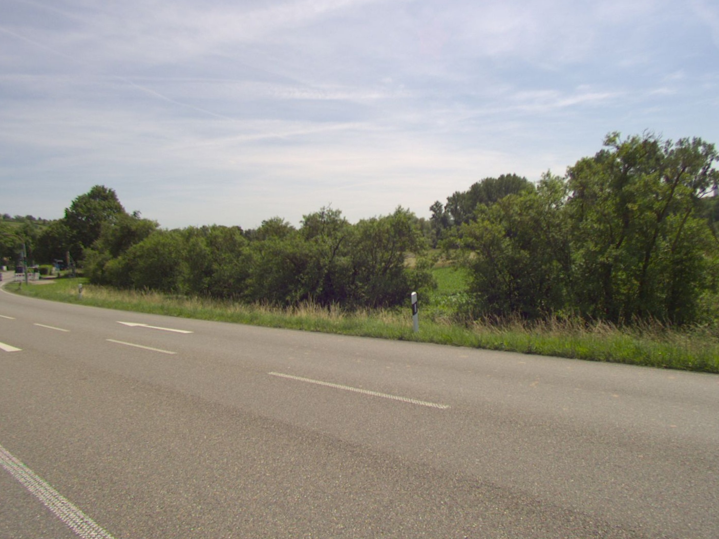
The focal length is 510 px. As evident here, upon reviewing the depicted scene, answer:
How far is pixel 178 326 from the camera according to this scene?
49.1ft

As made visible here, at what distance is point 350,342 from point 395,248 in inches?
500

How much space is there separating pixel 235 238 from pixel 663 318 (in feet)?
75.5

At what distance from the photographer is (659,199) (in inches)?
576

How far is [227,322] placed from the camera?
15941 mm

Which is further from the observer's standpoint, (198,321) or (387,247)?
(387,247)

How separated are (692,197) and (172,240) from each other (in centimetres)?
3695

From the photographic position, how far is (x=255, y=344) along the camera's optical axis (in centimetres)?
1071

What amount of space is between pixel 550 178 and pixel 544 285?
4.19 metres

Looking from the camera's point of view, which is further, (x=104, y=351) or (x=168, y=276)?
(x=168, y=276)

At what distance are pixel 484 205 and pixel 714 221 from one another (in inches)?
269

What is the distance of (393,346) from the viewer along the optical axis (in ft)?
34.2

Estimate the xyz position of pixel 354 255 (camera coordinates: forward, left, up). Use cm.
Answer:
(2195, 25, 59)

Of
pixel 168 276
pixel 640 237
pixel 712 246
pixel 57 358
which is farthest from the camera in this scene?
pixel 168 276

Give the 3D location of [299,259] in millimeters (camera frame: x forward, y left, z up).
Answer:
(24086, 2842, 479)

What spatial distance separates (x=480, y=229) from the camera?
56.0 feet

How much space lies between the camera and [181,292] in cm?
3884

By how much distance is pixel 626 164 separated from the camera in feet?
52.3

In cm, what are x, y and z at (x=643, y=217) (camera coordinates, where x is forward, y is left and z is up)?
(1605, -887, 157)

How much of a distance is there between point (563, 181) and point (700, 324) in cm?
718

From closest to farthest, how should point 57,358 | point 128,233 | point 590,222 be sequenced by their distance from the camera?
point 57,358 < point 590,222 < point 128,233

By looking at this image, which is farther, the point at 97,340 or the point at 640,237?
the point at 640,237

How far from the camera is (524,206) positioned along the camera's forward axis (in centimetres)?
1771
